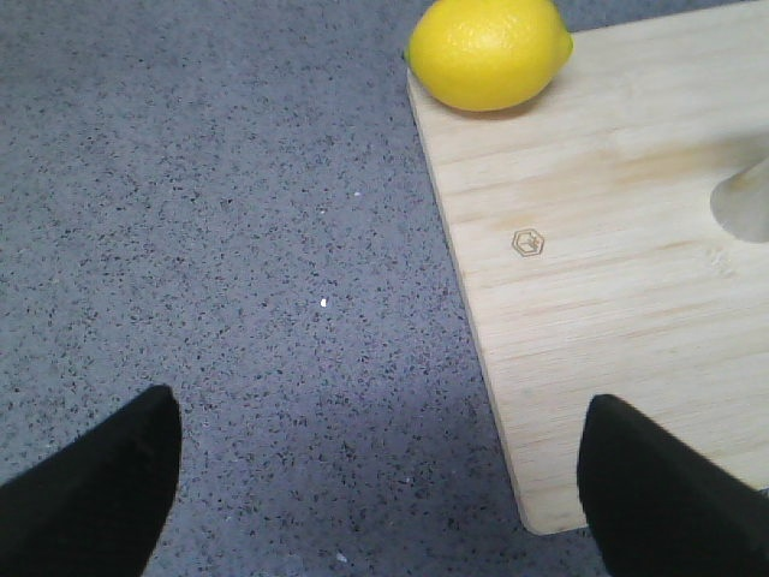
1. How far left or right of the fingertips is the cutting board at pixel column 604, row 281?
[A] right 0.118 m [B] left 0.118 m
[A]
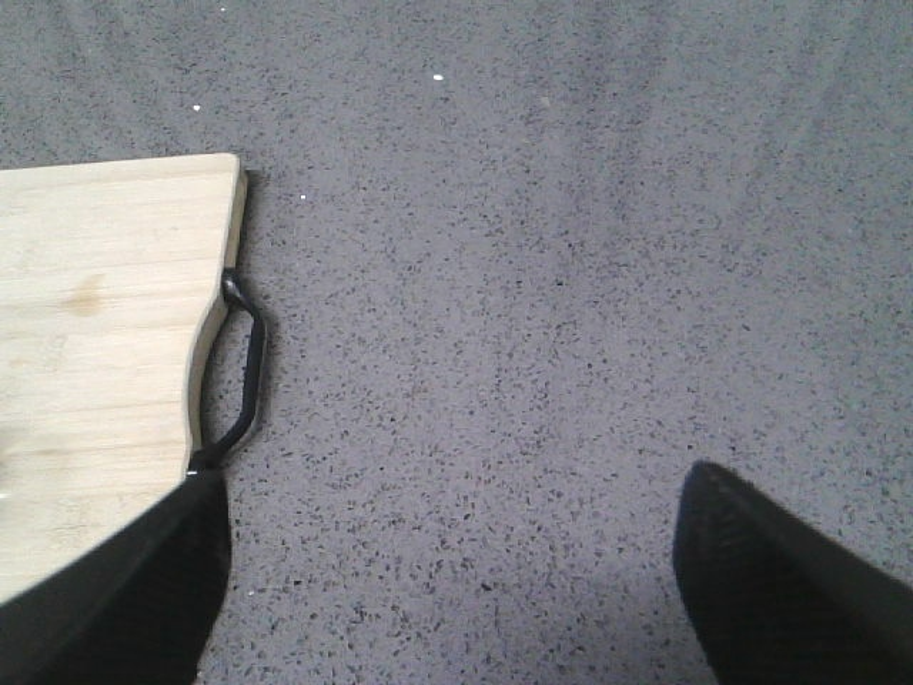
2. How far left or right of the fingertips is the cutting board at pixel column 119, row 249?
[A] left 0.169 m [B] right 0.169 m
[A]
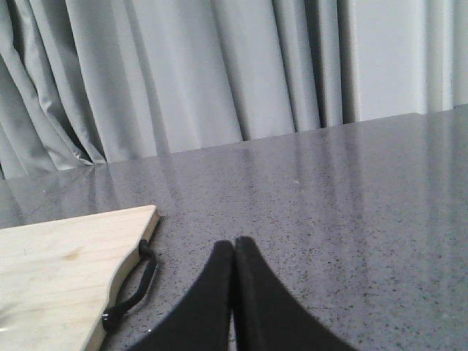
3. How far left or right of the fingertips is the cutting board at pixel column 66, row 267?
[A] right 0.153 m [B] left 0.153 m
[B]
